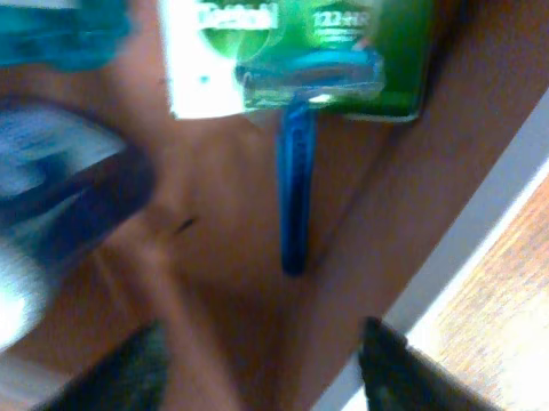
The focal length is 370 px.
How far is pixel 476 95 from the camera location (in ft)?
0.322

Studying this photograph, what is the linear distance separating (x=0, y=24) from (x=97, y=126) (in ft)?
0.235

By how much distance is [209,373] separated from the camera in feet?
0.509

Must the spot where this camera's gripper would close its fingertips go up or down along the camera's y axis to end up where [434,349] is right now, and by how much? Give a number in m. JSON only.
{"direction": "down", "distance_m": 0.049}

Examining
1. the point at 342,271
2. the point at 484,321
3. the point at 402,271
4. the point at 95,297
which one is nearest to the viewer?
the point at 402,271

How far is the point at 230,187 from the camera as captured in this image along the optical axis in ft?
0.583

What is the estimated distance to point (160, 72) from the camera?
6.19 inches

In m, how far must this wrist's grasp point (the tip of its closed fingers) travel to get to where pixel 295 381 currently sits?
0.057

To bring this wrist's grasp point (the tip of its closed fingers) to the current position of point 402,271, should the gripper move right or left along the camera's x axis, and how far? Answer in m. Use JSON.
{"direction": "right", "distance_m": 0.036}

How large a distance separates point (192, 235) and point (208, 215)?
1.6 centimetres

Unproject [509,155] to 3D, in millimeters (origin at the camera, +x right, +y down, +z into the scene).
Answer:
(47, -10, 75)

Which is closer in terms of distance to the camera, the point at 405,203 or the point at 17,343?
the point at 405,203

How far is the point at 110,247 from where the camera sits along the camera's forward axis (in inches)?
7.74

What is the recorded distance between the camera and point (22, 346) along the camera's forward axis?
13.4 cm

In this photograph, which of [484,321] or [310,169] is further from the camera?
[484,321]

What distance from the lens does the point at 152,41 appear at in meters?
0.152

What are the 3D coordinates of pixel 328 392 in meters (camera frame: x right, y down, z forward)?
(0.016, 0.055, 0.110)

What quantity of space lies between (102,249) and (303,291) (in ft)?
0.357

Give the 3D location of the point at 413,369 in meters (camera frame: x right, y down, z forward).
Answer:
(0.025, 0.030, 0.067)

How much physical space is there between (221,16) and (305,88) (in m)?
0.035

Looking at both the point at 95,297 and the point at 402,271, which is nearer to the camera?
the point at 402,271

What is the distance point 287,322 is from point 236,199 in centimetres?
6.9

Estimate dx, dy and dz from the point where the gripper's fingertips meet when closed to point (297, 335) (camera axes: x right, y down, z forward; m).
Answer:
(0.013, 0.024, 0.071)

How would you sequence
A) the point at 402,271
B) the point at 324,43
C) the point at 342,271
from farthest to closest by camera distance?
1. the point at 342,271
2. the point at 324,43
3. the point at 402,271

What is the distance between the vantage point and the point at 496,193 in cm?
7.5

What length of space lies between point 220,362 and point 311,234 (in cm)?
7.2

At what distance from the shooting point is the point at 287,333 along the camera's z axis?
18.3cm
